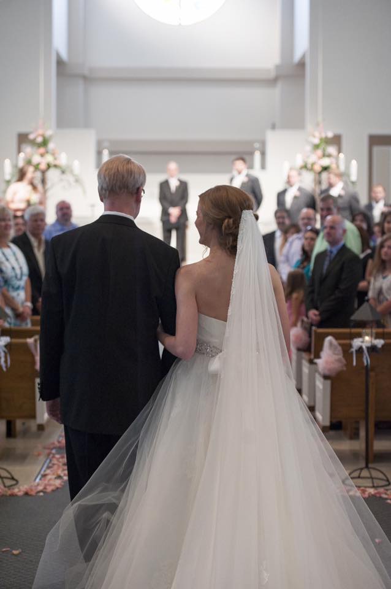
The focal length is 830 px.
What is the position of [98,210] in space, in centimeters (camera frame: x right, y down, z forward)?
(-194, -169, 1667)

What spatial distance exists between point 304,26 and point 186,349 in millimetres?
16041

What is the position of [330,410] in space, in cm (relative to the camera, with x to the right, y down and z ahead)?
(93, 80, 573)

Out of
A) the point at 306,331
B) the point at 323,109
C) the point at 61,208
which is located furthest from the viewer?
the point at 323,109

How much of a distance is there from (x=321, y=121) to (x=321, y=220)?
8.57m

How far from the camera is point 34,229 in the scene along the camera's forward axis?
7.61m

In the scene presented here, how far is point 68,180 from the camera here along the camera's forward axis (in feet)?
53.8

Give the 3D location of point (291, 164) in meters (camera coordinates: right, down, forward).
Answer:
(1.94, -2.63, 16.77)

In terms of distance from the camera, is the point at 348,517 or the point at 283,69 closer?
the point at 348,517

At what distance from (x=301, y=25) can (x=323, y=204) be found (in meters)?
10.8

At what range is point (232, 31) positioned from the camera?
63.8ft

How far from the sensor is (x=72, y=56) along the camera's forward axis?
1933 cm

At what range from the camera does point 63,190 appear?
1658cm

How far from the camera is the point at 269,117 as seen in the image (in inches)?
770

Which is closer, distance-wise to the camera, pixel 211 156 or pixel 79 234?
pixel 79 234

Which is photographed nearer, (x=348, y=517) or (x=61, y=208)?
(x=348, y=517)

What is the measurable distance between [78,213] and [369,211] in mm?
6220

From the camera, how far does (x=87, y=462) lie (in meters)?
3.09

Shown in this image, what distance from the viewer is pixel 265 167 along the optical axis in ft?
58.7

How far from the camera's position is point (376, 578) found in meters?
2.83

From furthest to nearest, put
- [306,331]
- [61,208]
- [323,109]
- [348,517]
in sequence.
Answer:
[323,109] > [61,208] > [306,331] > [348,517]

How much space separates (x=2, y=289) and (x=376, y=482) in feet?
10.3

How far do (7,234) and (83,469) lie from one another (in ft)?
11.7
